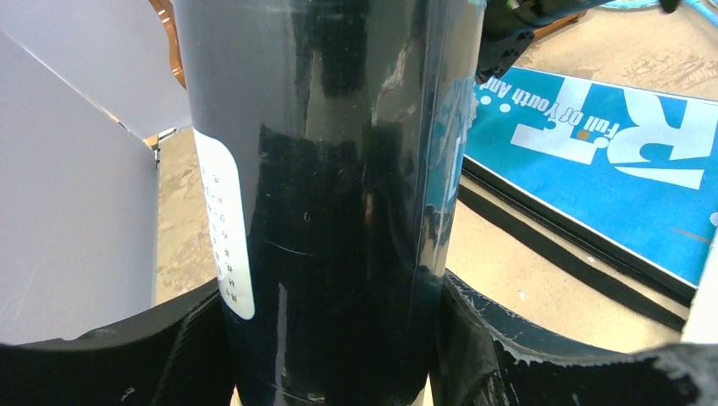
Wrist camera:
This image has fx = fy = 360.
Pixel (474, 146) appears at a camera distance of 413 mm.
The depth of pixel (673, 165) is 343 mm.
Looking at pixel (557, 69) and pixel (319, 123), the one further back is pixel (557, 69).
